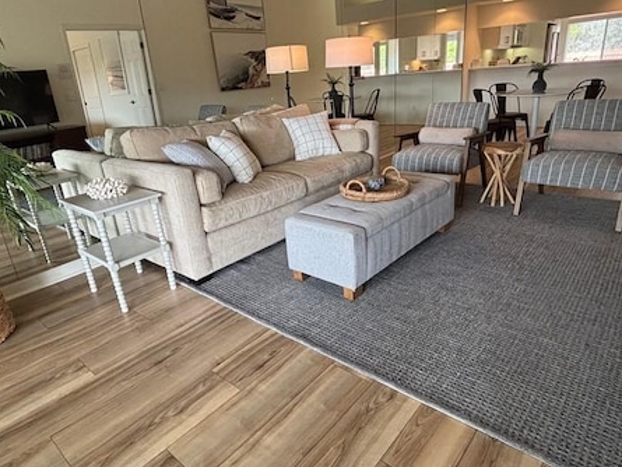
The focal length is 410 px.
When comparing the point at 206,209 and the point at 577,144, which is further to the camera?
the point at 577,144

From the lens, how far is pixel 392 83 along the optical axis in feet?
20.4

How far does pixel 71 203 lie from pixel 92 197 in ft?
0.36

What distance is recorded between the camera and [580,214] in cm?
322

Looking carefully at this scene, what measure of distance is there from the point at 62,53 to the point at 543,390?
3.05m

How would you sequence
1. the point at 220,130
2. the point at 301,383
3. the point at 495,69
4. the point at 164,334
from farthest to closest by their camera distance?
the point at 495,69 → the point at 220,130 → the point at 164,334 → the point at 301,383

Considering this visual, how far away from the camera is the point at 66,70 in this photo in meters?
2.44

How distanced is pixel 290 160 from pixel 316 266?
61.3 inches

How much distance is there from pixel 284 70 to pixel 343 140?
0.88m

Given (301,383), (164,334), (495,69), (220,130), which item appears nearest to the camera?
(301,383)

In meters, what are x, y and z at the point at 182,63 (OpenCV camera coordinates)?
(-1.03, -1.35, 3.18)

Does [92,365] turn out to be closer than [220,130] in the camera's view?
Yes

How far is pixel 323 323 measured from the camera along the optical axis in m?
2.06

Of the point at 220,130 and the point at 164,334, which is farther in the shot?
the point at 220,130

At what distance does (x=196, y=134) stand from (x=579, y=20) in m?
7.61

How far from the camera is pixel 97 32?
269 cm

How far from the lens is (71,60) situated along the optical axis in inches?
97.8

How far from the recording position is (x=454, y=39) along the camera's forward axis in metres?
7.20

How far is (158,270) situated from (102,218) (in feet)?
2.31

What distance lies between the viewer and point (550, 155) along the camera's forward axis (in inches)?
125

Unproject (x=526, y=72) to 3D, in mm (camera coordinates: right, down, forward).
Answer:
(3935, -2973, 7447)

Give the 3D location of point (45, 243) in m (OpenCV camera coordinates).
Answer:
(-1.77, 0.07, 2.69)

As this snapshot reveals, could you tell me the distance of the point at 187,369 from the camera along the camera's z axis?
5.91ft
